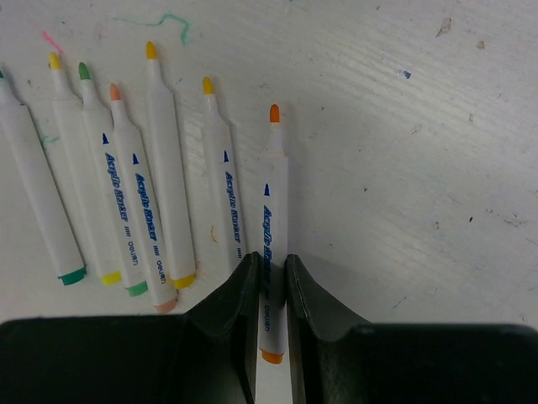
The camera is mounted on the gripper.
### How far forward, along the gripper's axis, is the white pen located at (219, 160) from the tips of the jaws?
about 0.026 metres

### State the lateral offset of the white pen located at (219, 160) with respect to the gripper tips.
left: 0.023 metres

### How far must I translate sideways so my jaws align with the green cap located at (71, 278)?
left: 0.107 metres

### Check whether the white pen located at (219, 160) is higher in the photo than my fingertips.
yes

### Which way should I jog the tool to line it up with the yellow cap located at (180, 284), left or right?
left

